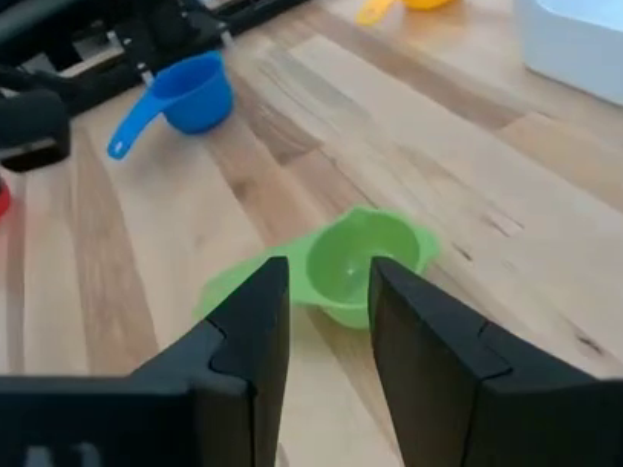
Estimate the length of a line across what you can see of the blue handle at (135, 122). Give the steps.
Physical size ~ 6.6 cm
Opposite edges: (108, 155), (156, 98)
Apparent size = sqrt((156 - 108)**2 + (155 - 98)**2) = 75 px
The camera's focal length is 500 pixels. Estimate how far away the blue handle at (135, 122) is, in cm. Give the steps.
Depth = focal length * physical size / apparent size = 500 * 6.6 / 75 = 44.0 cm
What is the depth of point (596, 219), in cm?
27.3
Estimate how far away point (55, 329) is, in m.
0.340
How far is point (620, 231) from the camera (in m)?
0.262
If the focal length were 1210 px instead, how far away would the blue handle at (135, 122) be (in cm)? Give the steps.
Depth = focal length * physical size / apparent size = 1210 * 6.6 / 75 = 106.5 cm
